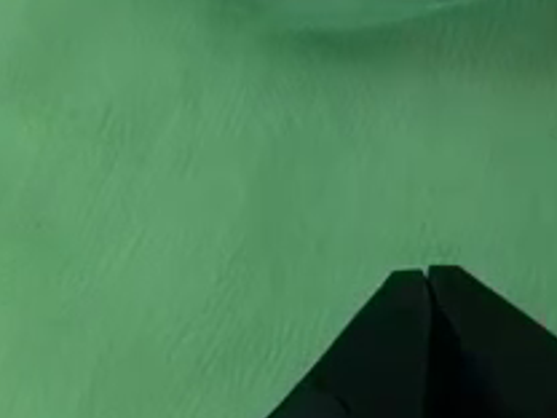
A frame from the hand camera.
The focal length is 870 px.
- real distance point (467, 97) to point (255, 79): 0.042 meters
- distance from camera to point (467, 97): 0.163 meters
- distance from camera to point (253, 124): 0.173 meters
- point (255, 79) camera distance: 0.174 meters
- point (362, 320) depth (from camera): 0.088 meters
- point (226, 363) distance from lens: 0.165 meters
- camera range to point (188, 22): 0.180 meters
